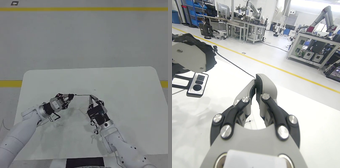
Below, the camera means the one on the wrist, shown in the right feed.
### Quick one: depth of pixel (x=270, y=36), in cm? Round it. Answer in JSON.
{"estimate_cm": 518}

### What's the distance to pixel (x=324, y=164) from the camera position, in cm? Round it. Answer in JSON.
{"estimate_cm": 23}

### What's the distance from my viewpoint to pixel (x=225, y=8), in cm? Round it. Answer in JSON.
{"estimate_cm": 306}

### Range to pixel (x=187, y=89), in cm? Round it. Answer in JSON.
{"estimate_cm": 19}

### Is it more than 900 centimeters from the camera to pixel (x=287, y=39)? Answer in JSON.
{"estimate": false}

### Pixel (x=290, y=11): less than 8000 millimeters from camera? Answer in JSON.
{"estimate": true}

